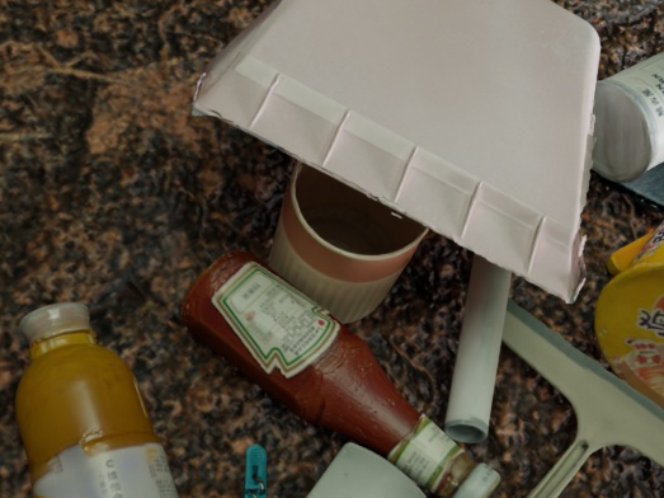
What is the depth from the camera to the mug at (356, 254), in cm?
70.0
